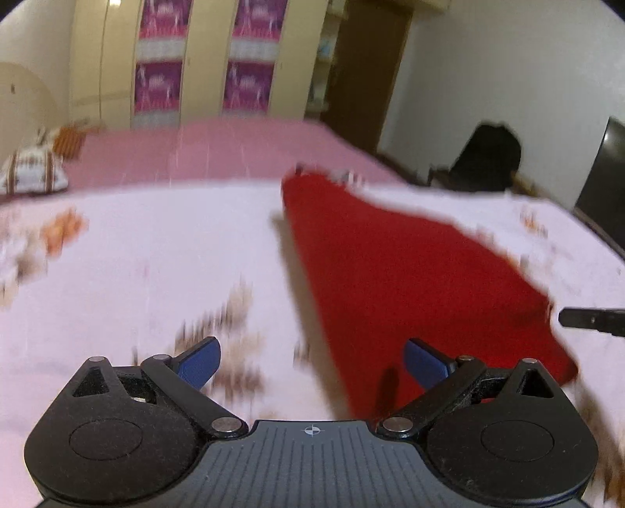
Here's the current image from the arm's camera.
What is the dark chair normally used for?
Sitting on
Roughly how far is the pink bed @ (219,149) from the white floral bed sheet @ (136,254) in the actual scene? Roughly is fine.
The 3D distance between the pink bed @ (219,149) and the white floral bed sheet @ (136,254) comes to 1.0 metres.
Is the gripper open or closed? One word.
Open
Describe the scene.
A black gripper with blue pads is in front of a red cloth item lying on a white floral sheet. Behind it is a pink-covered bed, with cream cupboards decorated with pink and purple panels along the back wall. A dark chair and part of a black screen are on the right.
